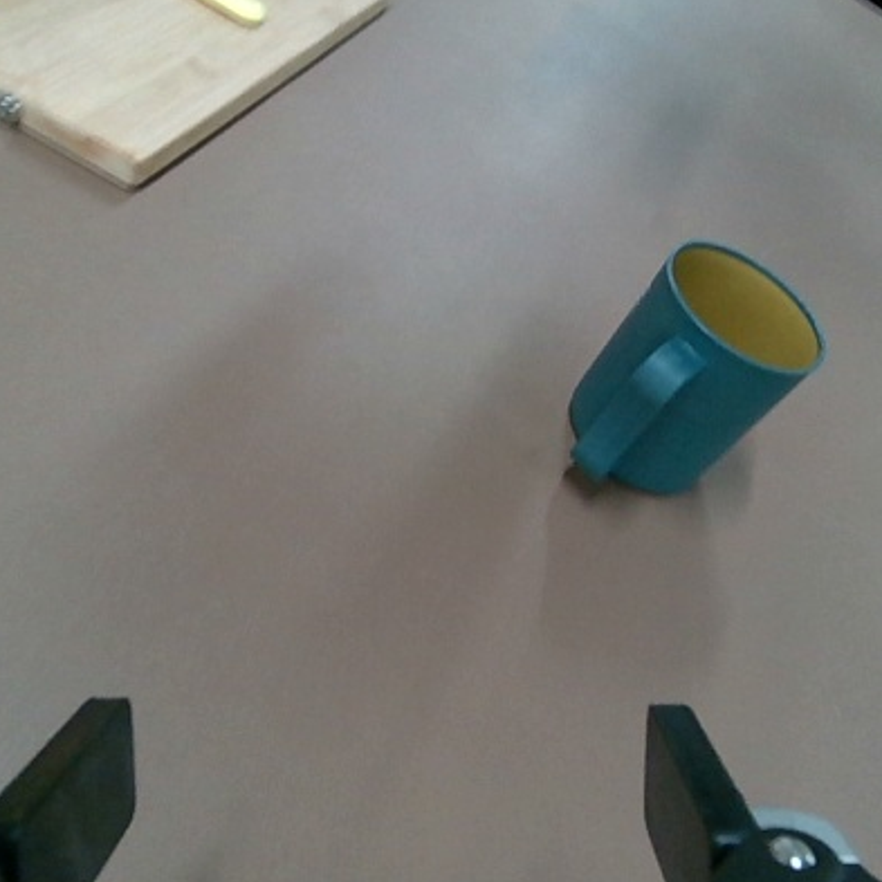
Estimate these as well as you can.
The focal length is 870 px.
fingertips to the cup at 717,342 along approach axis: 18.3 cm
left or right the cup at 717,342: right
